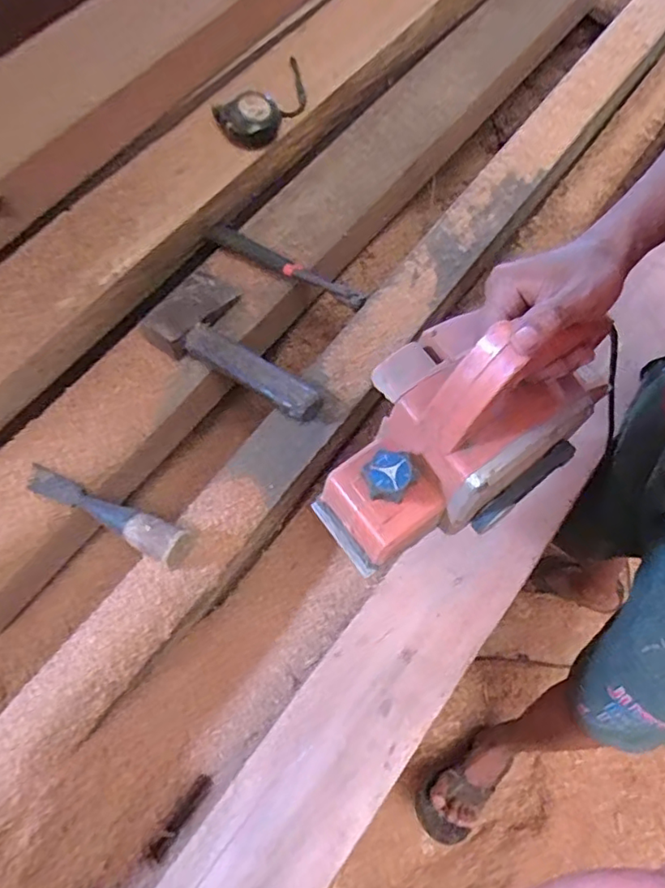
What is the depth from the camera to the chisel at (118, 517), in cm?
57.2
